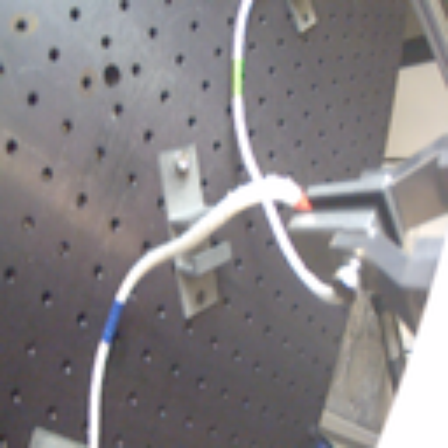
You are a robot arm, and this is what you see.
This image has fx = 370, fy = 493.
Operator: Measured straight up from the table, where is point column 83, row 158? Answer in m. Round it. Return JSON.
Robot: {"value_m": 0.00}
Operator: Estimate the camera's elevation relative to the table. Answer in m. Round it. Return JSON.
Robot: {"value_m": 0.22}
